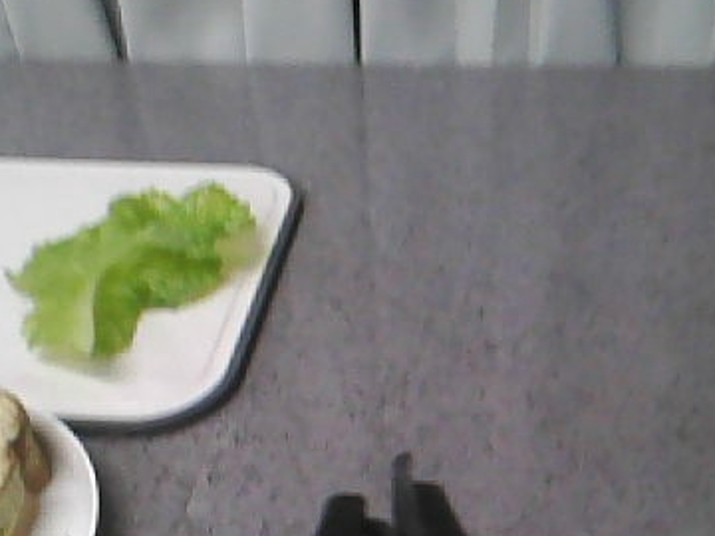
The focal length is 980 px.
The camera is separated from the spot at pixel (497, 124) by 0.682 m.
The spot at pixel (279, 423) has a depth from the camera of 0.443 m.
The picture puts the spot at pixel (306, 314) at a depth of 0.509 m.
The distance from the camera to the spot at pixel (668, 38) is 0.736 m.
The spot at pixel (38, 173) is farther from the camera than the spot at pixel (634, 499) by 0.234 m.
The distance separating the spot at pixel (668, 38) and the spot at pixel (497, 124) is roughly 0.162 m.
Between the spot at pixel (634, 499) and the spot at pixel (279, 423), the distance is 0.158 m.
